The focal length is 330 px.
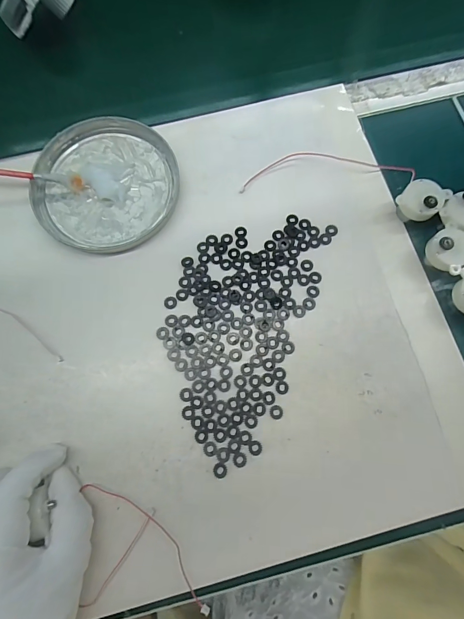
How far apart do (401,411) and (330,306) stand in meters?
0.097

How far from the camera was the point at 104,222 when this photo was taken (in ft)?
0.983

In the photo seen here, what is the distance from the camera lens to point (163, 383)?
0.866 feet

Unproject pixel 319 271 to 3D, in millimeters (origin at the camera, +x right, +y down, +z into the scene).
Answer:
(75, -32, 283)

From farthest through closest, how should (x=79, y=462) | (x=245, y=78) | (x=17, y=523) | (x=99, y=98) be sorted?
(x=245, y=78)
(x=99, y=98)
(x=79, y=462)
(x=17, y=523)

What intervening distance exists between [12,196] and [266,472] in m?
0.321

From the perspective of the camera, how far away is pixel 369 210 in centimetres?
29.1

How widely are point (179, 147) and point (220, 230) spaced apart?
8.9 centimetres

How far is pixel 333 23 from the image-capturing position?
28.88 inches

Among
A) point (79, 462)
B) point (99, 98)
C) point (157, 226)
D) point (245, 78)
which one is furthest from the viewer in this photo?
point (245, 78)

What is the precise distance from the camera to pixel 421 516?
23.3 cm

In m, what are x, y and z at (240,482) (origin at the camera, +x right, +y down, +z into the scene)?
(0.006, 0.127, 0.242)

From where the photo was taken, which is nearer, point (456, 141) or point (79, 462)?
point (79, 462)

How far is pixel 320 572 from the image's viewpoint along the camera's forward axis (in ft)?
0.815

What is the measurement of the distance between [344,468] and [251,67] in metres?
0.834

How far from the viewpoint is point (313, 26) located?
722 mm

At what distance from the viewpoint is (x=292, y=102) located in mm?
320

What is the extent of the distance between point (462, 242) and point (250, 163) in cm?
19.0

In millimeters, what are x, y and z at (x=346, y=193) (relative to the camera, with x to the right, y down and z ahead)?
(101, -103, 293)

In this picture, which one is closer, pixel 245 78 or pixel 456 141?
pixel 456 141

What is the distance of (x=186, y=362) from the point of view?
0.874 ft

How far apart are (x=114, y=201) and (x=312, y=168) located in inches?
7.21

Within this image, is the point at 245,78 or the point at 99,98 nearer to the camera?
the point at 99,98
